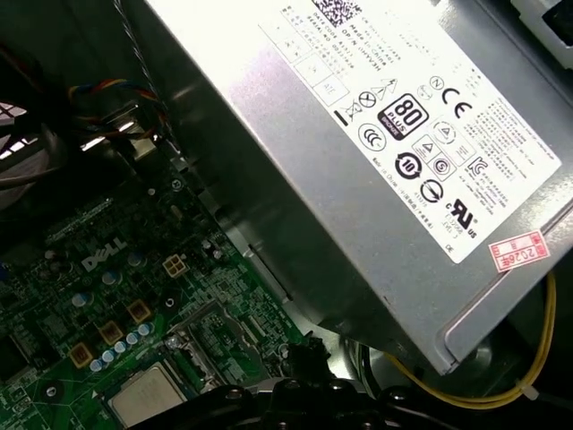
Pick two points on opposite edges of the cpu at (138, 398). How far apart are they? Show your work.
Real size ≈ 3.4 cm
Endpoints: (114, 412), (174, 379)
Size in pixels = √((174 - 114)² + (412 - 379)²) = 68 px
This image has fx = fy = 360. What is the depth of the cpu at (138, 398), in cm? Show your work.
Depth = focal length × real size / size in pixels = 360 × 3.4 / 68 = 18.0 cm
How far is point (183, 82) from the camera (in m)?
0.10
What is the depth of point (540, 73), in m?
0.10
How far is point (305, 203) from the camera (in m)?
0.08
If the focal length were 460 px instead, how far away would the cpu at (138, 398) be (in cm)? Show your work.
Depth = focal length × real size / size in pixels = 460 × 3.4 / 68 = 23.0 cm
